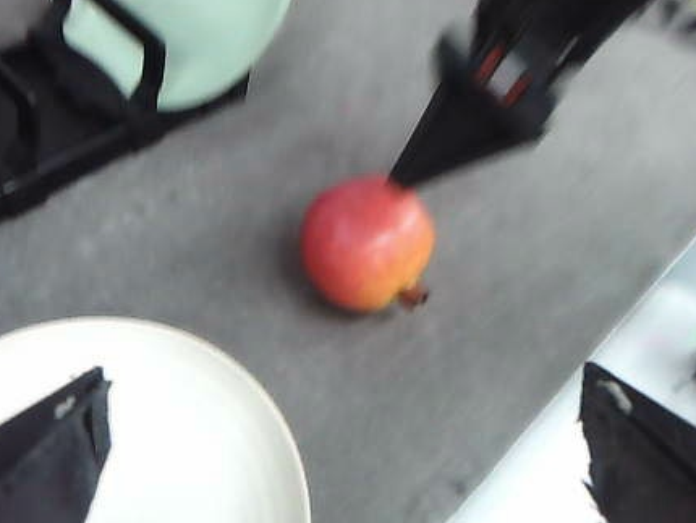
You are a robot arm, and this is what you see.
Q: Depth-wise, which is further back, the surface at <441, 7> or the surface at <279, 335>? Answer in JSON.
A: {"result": "surface at <441, 7>"}
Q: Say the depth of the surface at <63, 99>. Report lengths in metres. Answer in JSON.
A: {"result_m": 0.496}
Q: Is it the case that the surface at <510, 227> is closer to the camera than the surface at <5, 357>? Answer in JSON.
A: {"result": false}
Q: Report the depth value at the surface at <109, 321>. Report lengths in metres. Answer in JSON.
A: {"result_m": 0.396}
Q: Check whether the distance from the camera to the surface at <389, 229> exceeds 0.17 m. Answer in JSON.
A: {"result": true}
